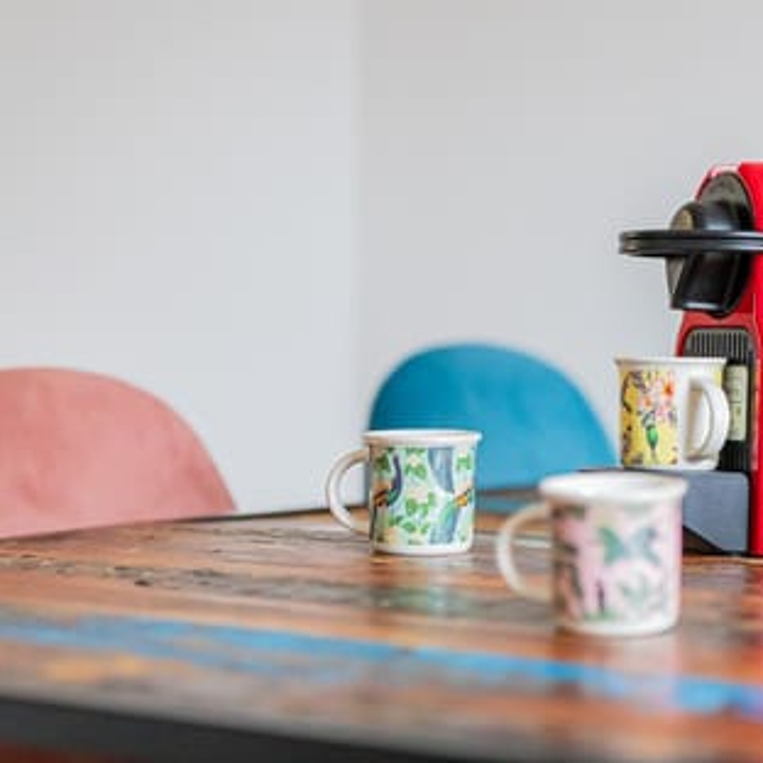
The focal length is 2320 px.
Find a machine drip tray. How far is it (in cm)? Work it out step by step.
Pixel: (712, 509)
Edge pixels: (690, 470), (739, 551)
Span in pixels = √((739 − 690)² + (551 − 470)²) = 95 px
Physical span ≈ 5.3 cm
Distance from the camera = focal length × physical span ÷ span in pixels = 2320 × 5.3 ÷ 95 = 129.4 cm
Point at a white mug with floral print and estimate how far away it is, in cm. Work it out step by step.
Pixel: (605, 551)
Edge pixels: (497, 544), (681, 558)
Span in pixels = √((681 − 497)² + (558 − 544)²) = 185 px
Physical span ≈ 8.4 cm
Distance from the camera = focal length × physical span ÷ span in pixels = 2320 × 8.4 ÷ 185 = 105.3 cm
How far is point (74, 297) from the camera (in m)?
2.209
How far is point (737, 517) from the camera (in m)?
1.321
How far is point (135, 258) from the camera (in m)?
2.313
